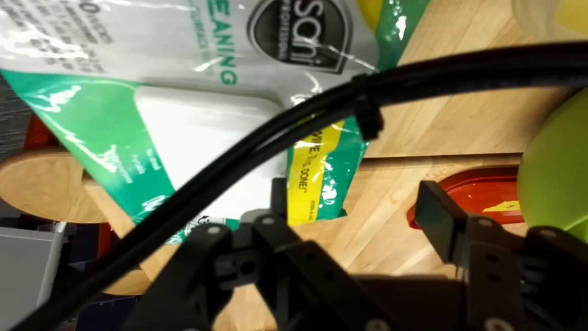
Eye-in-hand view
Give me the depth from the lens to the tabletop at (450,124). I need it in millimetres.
254
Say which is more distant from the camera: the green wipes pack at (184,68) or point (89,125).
point (89,125)
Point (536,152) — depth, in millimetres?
233
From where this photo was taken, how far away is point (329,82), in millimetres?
133
